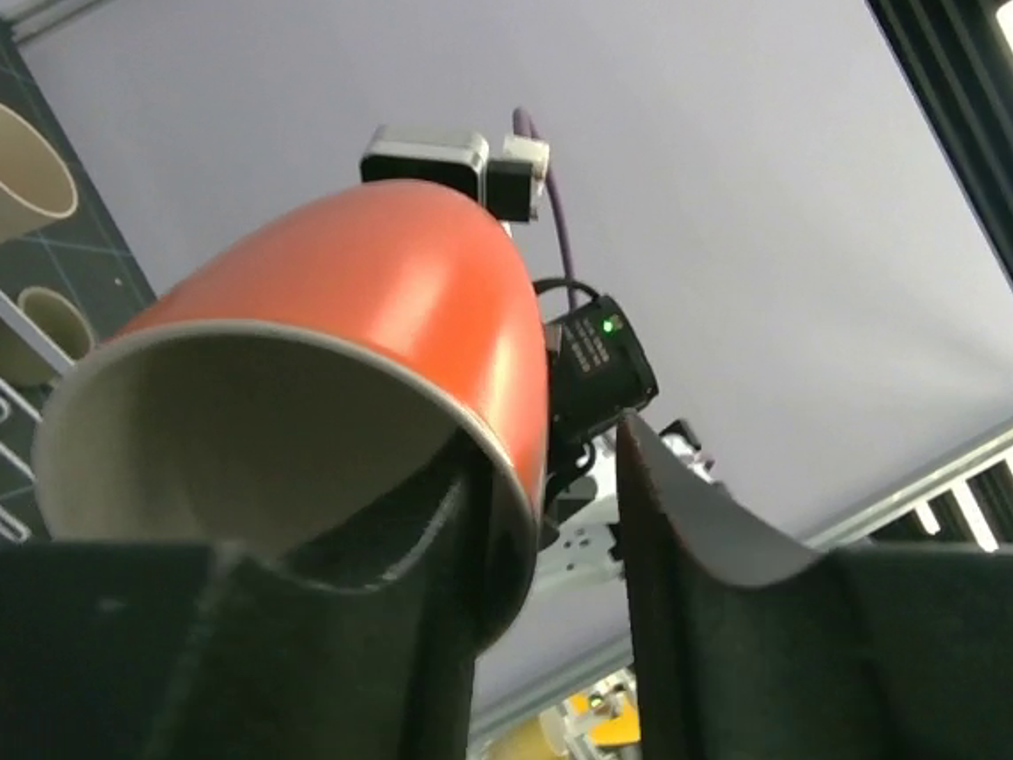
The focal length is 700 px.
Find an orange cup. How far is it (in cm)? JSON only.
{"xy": [367, 328], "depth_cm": 10.1}
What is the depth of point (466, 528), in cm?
9.7
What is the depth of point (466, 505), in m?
0.098
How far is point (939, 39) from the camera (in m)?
2.413
